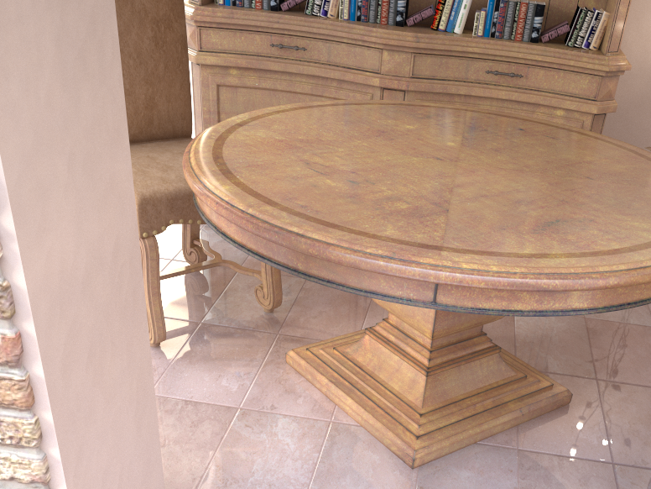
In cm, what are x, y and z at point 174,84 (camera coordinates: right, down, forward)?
(-53, -54, 297)

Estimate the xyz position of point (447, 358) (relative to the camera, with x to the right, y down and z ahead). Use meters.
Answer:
(0.38, 0.34, 2.33)

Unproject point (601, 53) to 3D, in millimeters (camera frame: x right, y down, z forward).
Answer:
(1143, -770, 3349)

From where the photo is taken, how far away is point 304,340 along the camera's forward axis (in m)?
2.77

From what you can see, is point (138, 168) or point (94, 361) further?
point (138, 168)

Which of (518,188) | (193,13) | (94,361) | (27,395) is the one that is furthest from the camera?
(193,13)

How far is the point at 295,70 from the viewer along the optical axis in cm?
362

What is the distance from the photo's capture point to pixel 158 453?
1.67m

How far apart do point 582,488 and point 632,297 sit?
0.67m

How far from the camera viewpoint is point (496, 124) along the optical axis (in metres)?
2.71

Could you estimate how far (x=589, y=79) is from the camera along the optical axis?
334 centimetres

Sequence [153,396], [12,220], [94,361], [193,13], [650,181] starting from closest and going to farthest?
1. [12,220]
2. [94,361]
3. [153,396]
4. [650,181]
5. [193,13]

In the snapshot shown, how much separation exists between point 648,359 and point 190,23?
2.35 metres

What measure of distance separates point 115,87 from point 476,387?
4.77 ft

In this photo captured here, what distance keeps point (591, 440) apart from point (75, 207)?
1704 millimetres

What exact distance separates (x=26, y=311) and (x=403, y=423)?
1.31m

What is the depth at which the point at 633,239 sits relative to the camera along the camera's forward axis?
178 cm

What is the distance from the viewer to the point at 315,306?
3.03 metres

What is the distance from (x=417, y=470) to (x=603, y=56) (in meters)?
2.02

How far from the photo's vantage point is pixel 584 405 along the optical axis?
2456mm

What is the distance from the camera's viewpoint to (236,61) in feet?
11.9

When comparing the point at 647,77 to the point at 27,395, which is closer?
the point at 27,395

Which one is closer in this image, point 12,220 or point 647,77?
point 12,220
